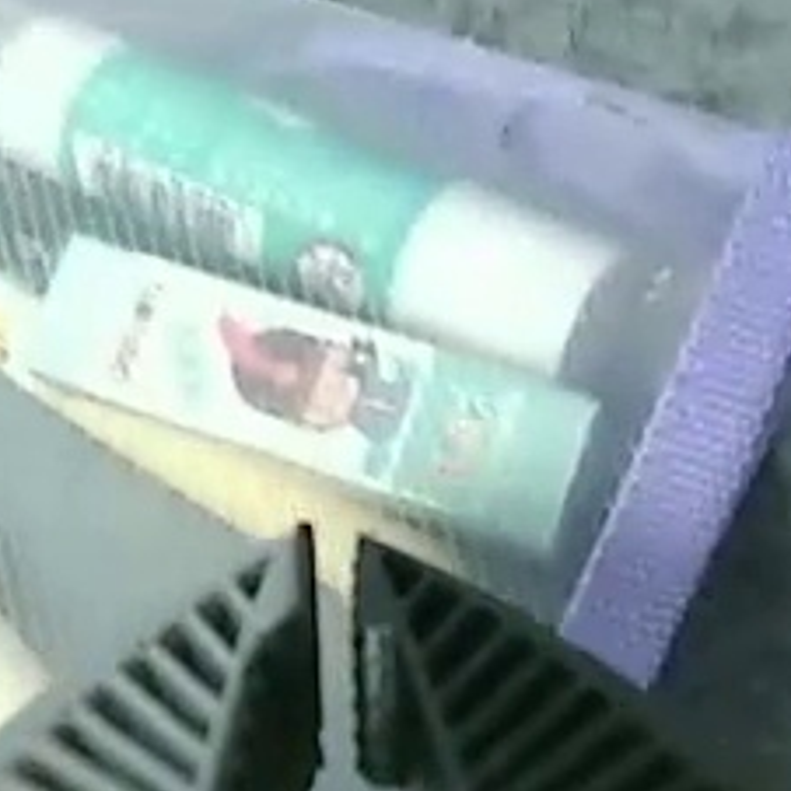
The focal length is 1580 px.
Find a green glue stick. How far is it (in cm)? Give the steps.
Position in the image: (197, 173)
Opposite edges: (268, 285), (329, 135)
Size in pixels = sqrt((329 - 268)**2 + (285 - 135)**2) = 162 px
Physical size ~ 1.9 cm
Distance = focal length * physical size / size in pixels = 1580 * 1.9 / 162 = 18.5 cm
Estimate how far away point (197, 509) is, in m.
0.178
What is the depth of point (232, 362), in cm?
16.7
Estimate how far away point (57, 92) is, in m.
0.194
